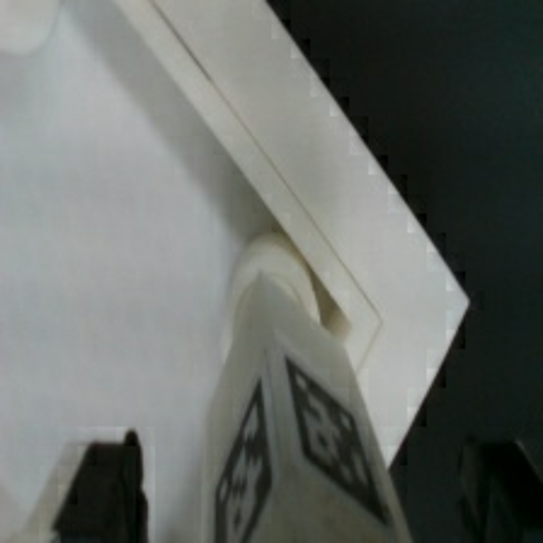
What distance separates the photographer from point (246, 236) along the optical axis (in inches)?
5.77

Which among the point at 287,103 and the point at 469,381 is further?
the point at 469,381

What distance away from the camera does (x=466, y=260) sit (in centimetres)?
14.8

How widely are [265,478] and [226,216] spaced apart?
0.281ft

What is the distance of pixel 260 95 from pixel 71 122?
7.6 centimetres

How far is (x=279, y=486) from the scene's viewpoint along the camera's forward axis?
64 millimetres

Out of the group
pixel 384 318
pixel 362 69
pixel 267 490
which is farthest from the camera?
pixel 362 69

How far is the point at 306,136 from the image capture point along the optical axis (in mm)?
118

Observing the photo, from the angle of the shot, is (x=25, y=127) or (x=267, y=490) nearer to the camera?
(x=267, y=490)

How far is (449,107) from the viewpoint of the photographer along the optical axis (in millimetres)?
142

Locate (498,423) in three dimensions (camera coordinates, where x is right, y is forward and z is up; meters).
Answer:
(0.090, 0.155, -0.035)

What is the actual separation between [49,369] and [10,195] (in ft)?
0.133

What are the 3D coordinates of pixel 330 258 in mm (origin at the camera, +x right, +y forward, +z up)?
(17, 119, 2)

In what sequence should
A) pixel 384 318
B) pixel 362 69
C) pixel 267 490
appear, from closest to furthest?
pixel 267 490, pixel 384 318, pixel 362 69

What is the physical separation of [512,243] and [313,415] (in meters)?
0.111

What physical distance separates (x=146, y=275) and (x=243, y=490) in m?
0.091

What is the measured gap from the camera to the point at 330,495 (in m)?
0.067

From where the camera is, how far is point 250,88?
11.6 centimetres

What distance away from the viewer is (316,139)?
11.8cm

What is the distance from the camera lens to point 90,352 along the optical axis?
153 mm

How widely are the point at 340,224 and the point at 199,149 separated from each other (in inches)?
2.24

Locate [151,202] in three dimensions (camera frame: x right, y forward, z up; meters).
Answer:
(-0.047, 0.146, 0.014)

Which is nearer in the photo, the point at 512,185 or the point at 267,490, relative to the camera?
the point at 267,490
